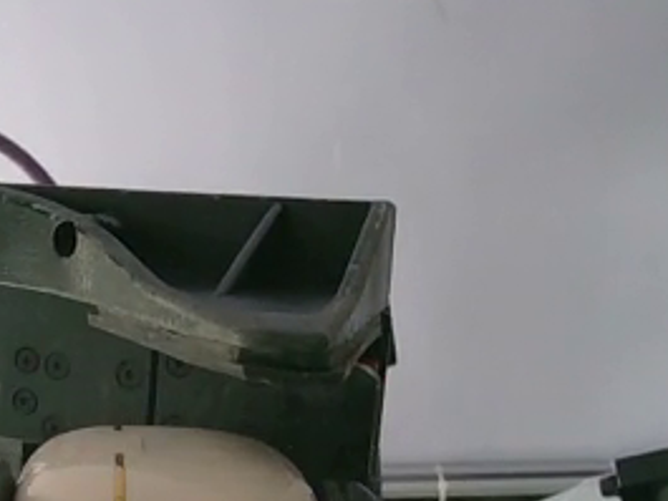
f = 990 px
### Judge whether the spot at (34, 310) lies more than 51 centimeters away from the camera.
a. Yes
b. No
b.

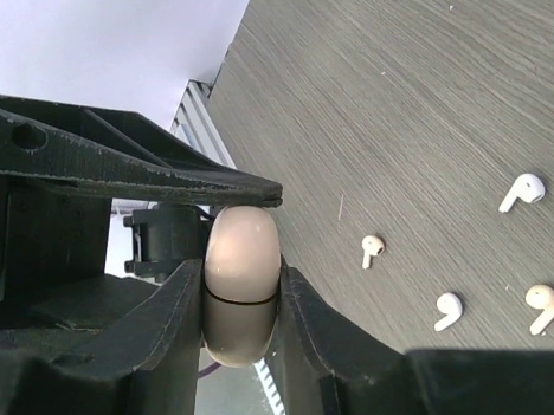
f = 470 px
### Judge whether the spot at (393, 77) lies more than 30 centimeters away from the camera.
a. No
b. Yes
b.

